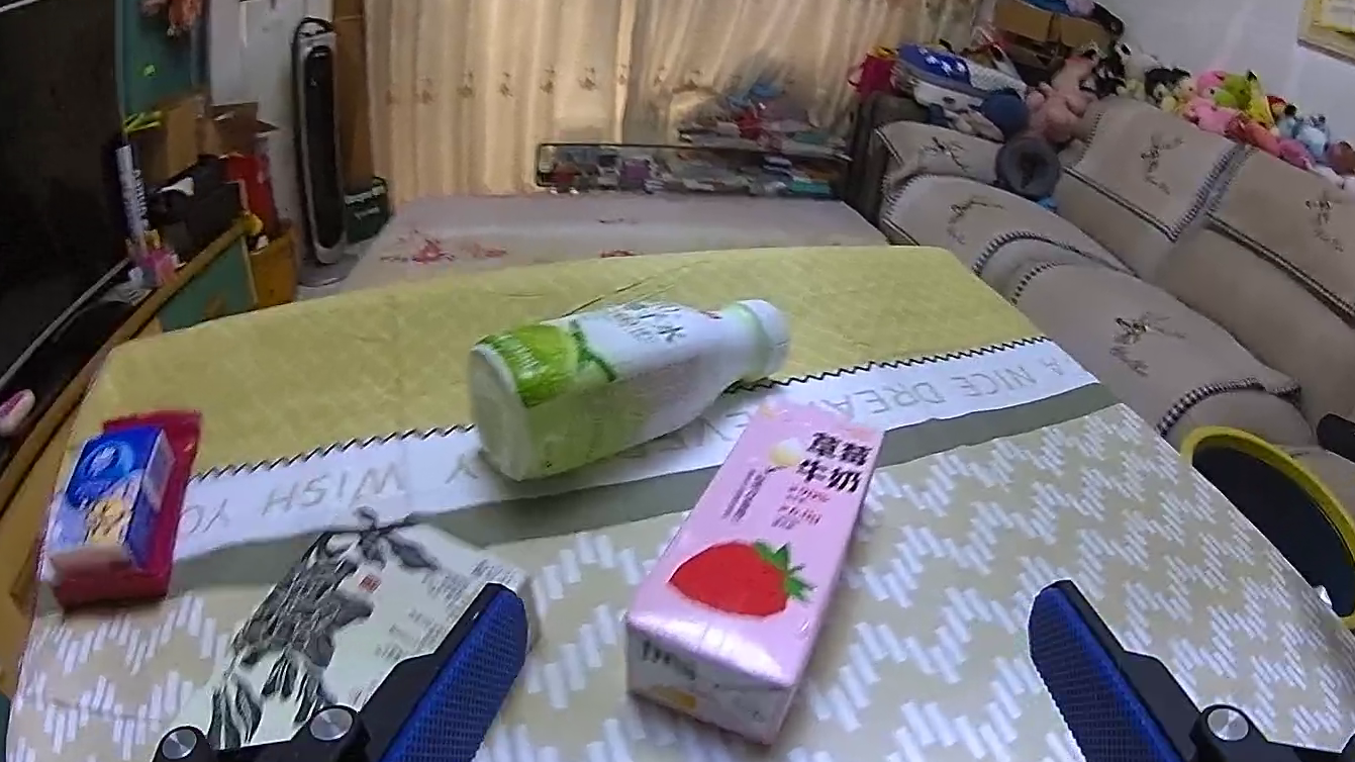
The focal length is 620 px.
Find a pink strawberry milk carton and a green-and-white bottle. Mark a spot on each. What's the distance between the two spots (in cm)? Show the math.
Pink strawberry milk carton: pixel (757, 566), depth ≈ 17.8 cm
Green-and-white bottle: pixel (615, 384), depth ≈ 23.2 cm
Difference across the image ≈ 7.9 cm
Depth difference = 23.2 - 17.8 = 5.4 cm
Distance = √(difference across the image² + depth difference²) = √(7.9² + 5.4²) = 9.6 cm
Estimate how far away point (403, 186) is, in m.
2.302
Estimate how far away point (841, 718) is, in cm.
18.2
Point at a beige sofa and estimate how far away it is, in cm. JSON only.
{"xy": [1232, 243], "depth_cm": 137.2}
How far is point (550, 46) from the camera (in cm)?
223.3
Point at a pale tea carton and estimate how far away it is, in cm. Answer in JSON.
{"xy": [353, 627], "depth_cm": 14.1}
